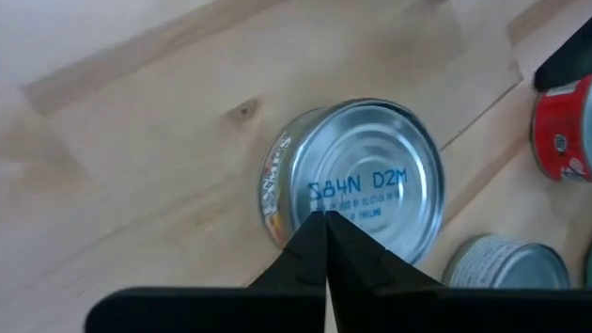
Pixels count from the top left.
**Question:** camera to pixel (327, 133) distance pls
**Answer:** 12.1 cm.

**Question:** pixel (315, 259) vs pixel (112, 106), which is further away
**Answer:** Pixel (112, 106).

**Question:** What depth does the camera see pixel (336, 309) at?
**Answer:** 8.5 cm.

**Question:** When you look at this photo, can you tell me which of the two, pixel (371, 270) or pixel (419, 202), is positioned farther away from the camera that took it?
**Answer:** Pixel (419, 202).

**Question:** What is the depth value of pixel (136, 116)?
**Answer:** 12.3 cm.

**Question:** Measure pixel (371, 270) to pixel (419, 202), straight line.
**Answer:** 8.4 cm.

